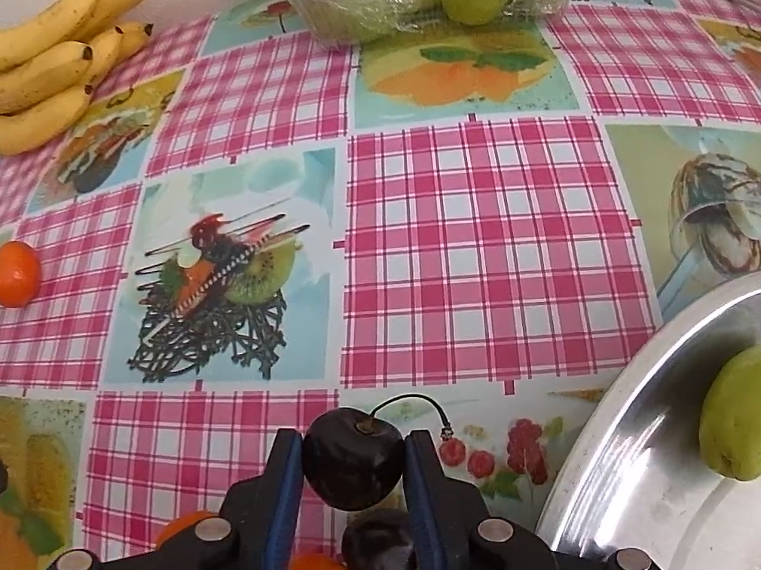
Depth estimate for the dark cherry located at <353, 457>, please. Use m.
0.114

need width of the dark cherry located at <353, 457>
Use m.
0.027

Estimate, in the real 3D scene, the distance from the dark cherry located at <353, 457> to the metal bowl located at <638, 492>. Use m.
0.100

